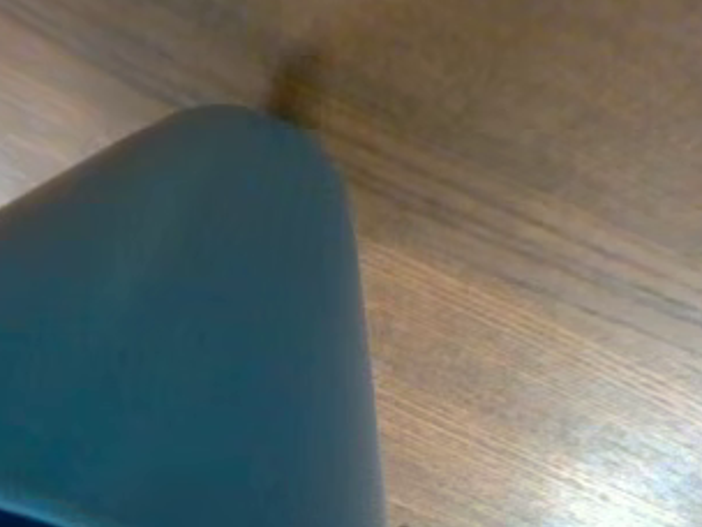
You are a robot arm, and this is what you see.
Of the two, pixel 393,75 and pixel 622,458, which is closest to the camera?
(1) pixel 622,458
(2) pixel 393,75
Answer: 2
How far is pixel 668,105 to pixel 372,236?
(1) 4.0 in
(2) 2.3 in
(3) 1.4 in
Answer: 1
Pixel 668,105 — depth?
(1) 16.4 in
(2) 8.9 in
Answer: 2
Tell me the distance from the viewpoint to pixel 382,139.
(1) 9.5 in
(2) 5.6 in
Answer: 1
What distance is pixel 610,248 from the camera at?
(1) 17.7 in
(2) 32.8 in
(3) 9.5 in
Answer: 3
